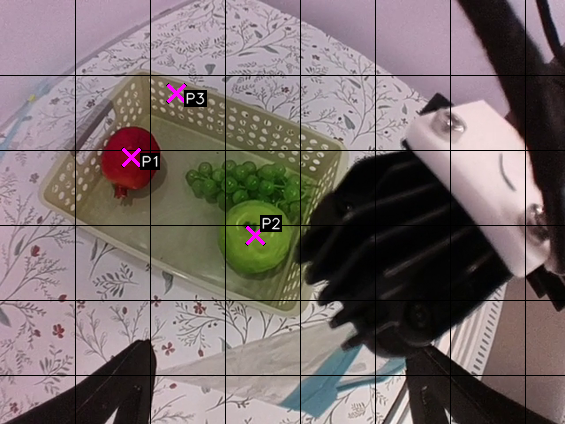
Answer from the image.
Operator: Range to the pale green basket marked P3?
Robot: 34.7 centimeters.
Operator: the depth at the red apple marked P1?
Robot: 30.1 centimeters.
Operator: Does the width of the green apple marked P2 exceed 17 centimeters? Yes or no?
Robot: No.
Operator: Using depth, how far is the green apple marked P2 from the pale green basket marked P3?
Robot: 21.2 centimeters.
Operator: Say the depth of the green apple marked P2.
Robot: 28.6 centimeters.
